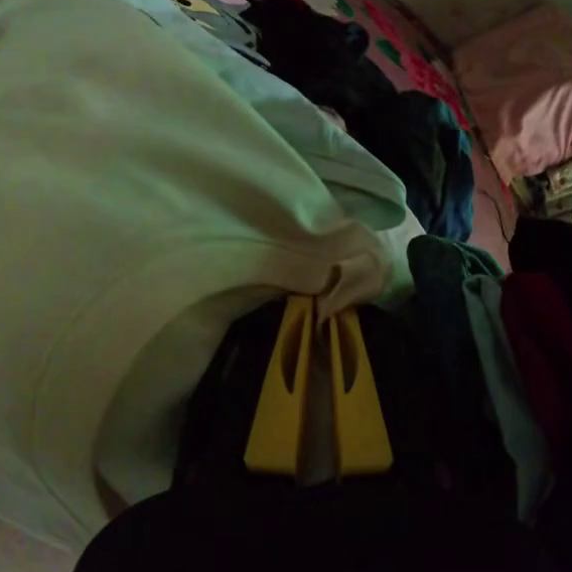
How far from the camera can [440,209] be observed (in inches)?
12.46

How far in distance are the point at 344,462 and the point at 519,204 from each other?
1.41m

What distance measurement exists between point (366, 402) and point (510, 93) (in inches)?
48.66

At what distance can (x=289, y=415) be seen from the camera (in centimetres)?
6.8

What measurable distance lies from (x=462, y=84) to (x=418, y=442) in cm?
135.5

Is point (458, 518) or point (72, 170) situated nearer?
point (458, 518)

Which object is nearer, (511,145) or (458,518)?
(458,518)

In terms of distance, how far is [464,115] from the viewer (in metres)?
0.81

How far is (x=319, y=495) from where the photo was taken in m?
0.05

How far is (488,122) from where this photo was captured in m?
0.77

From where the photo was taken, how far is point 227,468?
2.25 inches

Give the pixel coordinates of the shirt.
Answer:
[59,209]

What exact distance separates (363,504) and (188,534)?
0.112ft

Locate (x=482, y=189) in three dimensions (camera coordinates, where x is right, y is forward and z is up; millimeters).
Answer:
(586, 692, 299)

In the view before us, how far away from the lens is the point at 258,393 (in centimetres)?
7.5

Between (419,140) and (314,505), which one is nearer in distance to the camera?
(314,505)

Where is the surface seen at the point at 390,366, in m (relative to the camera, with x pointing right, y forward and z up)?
(0.031, 0.079, -0.024)

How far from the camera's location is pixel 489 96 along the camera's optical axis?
0.74 meters
